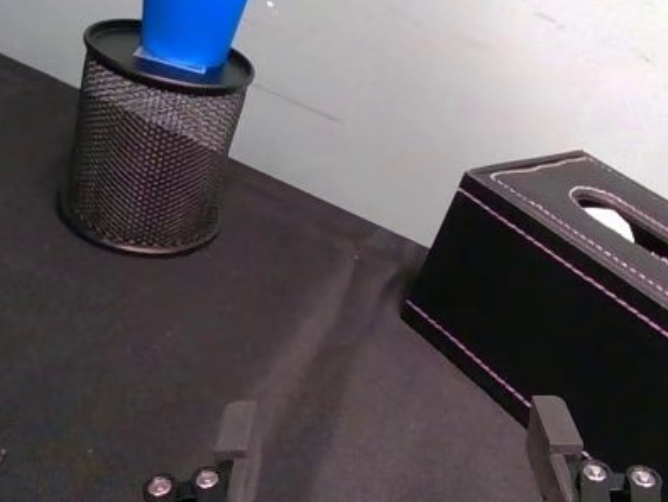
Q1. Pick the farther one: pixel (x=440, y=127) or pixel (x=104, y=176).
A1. pixel (x=440, y=127)

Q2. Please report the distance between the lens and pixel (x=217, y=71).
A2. roughly 0.33 metres

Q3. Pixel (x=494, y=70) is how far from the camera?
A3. roughly 0.62 metres

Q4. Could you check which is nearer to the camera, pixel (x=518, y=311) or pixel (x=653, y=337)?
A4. pixel (x=653, y=337)

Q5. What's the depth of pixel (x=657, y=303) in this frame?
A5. roughly 0.27 metres

